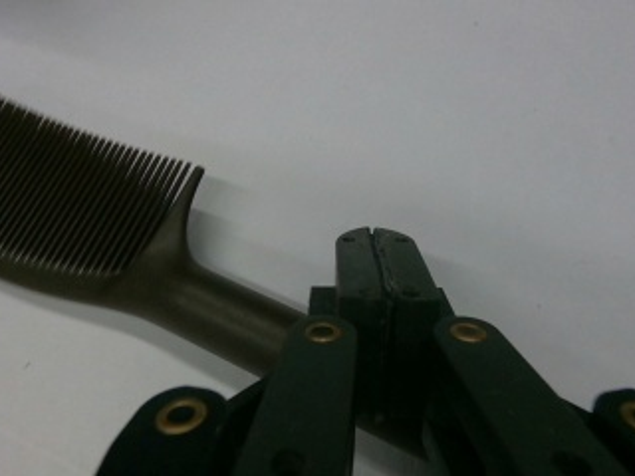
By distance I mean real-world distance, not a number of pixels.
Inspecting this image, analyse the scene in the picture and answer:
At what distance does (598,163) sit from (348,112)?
0.085 m

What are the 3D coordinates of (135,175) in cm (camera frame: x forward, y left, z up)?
(12.6, 5.2, 1.8)

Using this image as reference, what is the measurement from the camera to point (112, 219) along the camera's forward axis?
0.117 m

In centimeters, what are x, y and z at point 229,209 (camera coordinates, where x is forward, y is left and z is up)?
(14.0, 2.8, 0.9)

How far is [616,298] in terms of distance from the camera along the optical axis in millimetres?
118

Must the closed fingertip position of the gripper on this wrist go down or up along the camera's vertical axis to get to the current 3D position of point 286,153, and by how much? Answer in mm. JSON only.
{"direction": "up", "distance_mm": 35}

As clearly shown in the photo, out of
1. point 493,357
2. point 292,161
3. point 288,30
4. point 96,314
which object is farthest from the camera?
point 288,30

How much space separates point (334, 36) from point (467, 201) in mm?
88

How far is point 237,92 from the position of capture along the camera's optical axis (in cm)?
16.2

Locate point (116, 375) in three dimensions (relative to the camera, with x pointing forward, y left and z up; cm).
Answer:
(11.9, 5.5, -3.8)

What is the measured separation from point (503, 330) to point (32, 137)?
156mm

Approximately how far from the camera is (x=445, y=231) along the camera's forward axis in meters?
0.131

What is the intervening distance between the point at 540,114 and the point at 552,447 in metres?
0.131

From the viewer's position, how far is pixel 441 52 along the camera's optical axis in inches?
6.44

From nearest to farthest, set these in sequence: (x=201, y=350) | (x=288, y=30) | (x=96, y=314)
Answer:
(x=201, y=350) < (x=96, y=314) < (x=288, y=30)

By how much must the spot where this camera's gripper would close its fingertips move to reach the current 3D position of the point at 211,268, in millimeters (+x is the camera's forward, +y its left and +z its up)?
(14, 44, -3)

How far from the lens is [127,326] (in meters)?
0.125

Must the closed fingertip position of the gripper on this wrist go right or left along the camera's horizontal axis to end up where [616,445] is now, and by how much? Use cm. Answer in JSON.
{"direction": "right", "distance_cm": 2.5}

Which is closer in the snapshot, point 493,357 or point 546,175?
point 493,357

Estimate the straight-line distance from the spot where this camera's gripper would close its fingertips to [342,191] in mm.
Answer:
35

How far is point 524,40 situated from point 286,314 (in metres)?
0.146

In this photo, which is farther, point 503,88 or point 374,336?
point 503,88

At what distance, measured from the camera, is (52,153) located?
13.6cm

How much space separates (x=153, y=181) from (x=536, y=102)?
13.1 cm

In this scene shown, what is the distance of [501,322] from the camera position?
4.61 inches

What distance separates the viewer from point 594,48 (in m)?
0.160

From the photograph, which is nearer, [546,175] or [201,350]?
[201,350]
